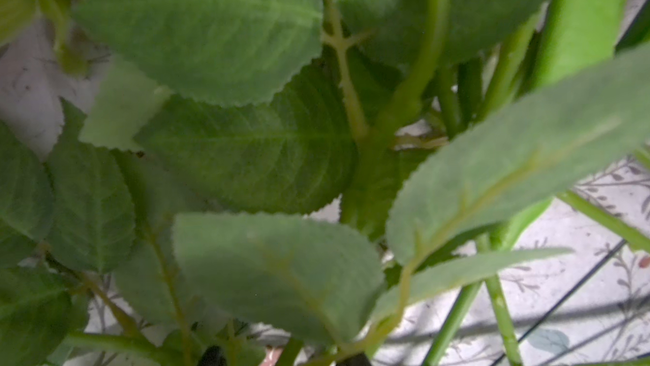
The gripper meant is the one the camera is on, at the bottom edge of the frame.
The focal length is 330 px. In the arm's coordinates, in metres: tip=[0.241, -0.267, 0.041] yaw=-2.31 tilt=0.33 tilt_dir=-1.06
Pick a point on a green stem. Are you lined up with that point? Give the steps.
Green stem: pixel (587, 208)
Where the gripper would land: (278, 361)
Error right in the image ≈ 0.120 m
Error up in the image ≈ 0.035 m
Image right, in the arm's axes = (cos(yaw), sin(yaw)) = (cos(-2.31), sin(-2.31)) = (-0.674, -0.739)
Image up, in the arm's axes = (-sin(yaw), cos(yaw)) = (0.739, -0.674)
Move = error right · image right + error up · image up = 0.120 · (-0.674, -0.739) + 0.035 · (0.739, -0.674) = (-0.055, -0.112) m
Target = tip + move = (0.241, -0.267) + (-0.055, -0.112) = (0.186, -0.379) m
Length of the move = √((-0.055)² + (-0.112)²) = 0.125 m
Lined up (within 0.02 m)? 0.125 ≥ 0.02, so no
